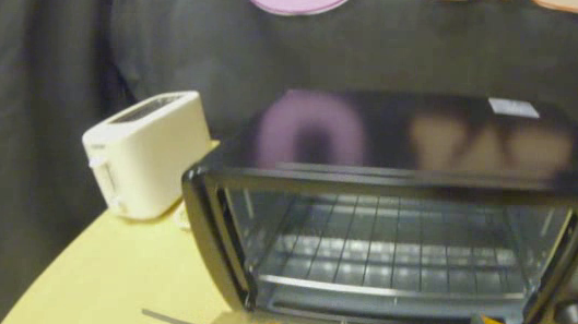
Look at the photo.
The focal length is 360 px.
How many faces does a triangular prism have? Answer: A triangular prism has five faces.
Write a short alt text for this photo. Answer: A black toaster oven and a white slot toaster sit on a yellow surface in front of dark fabric.
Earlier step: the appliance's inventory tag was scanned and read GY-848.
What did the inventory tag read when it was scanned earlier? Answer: GY-848
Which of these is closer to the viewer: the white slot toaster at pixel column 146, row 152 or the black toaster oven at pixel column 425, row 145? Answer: The black toaster oven
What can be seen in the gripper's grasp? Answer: Nothing can be clearly seen in the gripper's grasp.
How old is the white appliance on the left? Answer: The photo doesn't show how old it is, so I can't tell.
